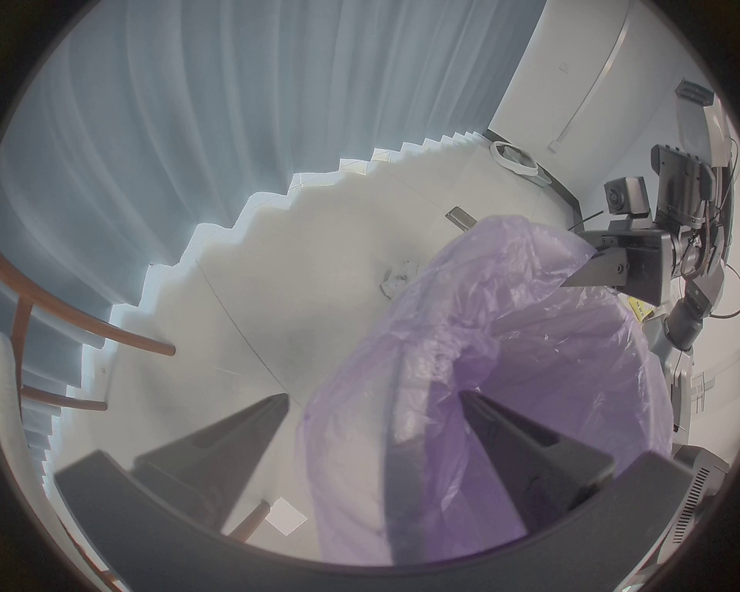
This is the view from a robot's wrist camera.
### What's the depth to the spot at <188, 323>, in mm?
404

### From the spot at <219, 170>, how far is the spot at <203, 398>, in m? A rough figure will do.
0.55

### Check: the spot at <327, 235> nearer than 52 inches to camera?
Yes.

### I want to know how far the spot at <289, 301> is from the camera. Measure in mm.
483

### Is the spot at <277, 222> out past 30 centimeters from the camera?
Yes.

